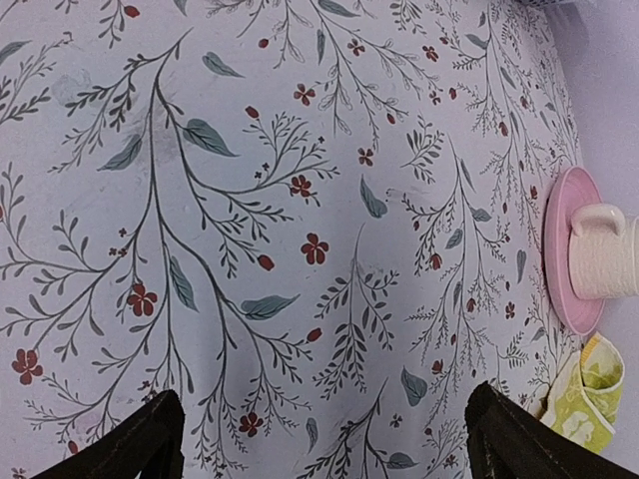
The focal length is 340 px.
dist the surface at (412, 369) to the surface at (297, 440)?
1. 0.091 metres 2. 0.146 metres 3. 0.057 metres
1. 0.091 metres

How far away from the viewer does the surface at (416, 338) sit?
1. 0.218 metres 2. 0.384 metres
1. 0.218 metres

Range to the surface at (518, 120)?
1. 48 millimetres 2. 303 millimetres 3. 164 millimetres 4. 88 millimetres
2. 303 millimetres

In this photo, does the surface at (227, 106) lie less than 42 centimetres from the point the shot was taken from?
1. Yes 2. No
1. Yes

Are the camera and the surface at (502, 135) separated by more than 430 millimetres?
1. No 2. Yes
1. No

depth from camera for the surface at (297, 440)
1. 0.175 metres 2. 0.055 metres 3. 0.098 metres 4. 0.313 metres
1. 0.175 metres

